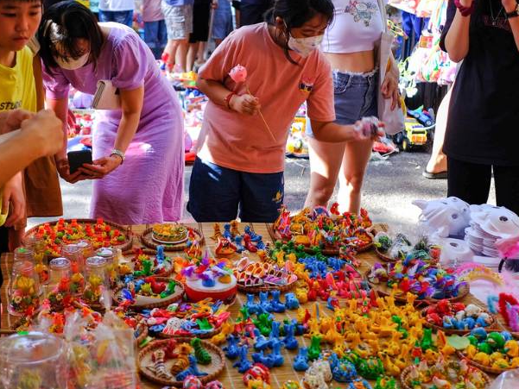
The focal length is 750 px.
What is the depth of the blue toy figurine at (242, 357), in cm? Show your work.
Edge pixels: (242, 345), (242, 373)
True size ≈ 6.0 cm
Size in pixels = 373 − 345 = 28 px
Distance = focal length × true size ÷ size in pixels = 750 × 6.0 ÷ 28 = 160.7 cm
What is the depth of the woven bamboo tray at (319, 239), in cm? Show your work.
Edge pixels: (272, 238), (372, 242)
True size ≈ 30.2 cm
Size in pixels = √((372 − 272)² + (242 − 238)²) = 100 px
Distance = focal length × true size ÷ size in pixels = 750 × 30.2 ÷ 100 = 226.5 cm
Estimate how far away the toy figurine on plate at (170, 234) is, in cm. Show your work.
Edge pixels: (151, 234), (188, 233)
True size ≈ 11.6 cm
Size in pixels = √((188 − 151)² + (234 − 233)²) = 37 px
Distance = focal length × true size ÷ size in pixels = 750 × 11.6 ÷ 37 = 235.1 cm
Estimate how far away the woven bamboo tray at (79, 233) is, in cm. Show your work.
Edge pixels: (30, 233), (128, 232)
True size ≈ 30.7 cm
Size in pixels = √((128 − 30)² + (233 − 232)²) = 98 px
Distance = focal length × true size ÷ size in pixels = 750 × 30.7 ÷ 98 = 234.9 cm
